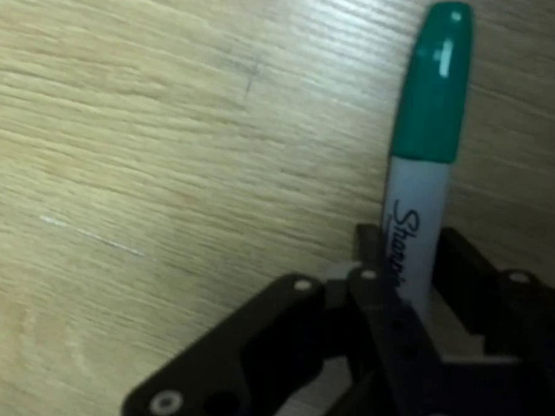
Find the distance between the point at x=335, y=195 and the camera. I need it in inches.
6.8
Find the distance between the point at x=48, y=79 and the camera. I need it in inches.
7.1
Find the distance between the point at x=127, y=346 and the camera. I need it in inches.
7.6
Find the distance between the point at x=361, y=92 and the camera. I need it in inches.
6.5
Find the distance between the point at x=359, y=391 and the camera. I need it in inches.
3.4
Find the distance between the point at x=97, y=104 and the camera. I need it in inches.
7.1
